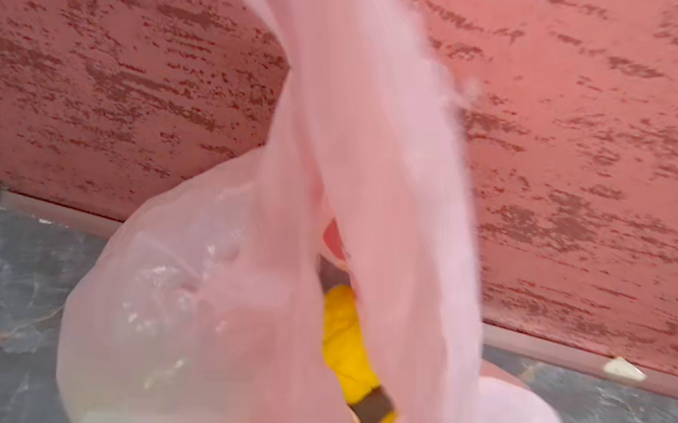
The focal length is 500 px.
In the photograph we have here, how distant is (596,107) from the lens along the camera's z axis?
0.858 feet

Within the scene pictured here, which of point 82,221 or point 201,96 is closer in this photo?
point 201,96

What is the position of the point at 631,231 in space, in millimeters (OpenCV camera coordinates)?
(191, 13, 315)

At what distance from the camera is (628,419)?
1.216 feet

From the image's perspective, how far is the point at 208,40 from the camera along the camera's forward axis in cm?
28.9

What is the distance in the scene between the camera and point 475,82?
0.877ft

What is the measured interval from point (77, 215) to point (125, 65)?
0.142m

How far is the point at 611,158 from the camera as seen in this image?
28.2cm

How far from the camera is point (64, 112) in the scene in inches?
13.82

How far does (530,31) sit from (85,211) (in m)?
0.363

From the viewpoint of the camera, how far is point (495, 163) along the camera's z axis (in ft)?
0.989

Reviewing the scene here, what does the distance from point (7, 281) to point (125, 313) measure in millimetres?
181

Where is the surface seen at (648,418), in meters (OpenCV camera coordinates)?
(0.249, 0.155, 0.374)

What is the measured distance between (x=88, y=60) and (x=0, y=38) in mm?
54

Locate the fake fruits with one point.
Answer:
(346, 350)

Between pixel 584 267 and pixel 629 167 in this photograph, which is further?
pixel 584 267

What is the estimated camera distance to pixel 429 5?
0.806 feet

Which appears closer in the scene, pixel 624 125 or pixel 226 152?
pixel 624 125
